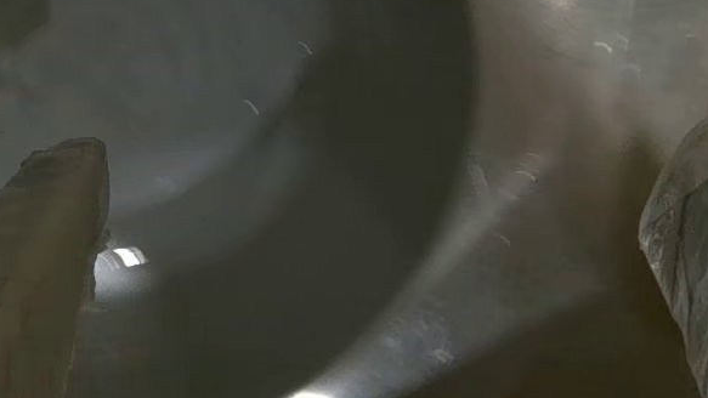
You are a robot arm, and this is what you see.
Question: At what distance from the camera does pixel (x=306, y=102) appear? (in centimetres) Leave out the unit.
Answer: 17.9

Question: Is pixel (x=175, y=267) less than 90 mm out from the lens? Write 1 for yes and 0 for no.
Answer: 0

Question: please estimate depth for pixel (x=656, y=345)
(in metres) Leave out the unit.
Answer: 0.240

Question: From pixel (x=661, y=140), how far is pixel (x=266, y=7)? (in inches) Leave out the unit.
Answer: 4.6

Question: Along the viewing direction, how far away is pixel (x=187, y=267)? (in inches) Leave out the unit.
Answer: 7.3

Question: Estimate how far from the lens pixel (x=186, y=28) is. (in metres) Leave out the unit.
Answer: 0.168

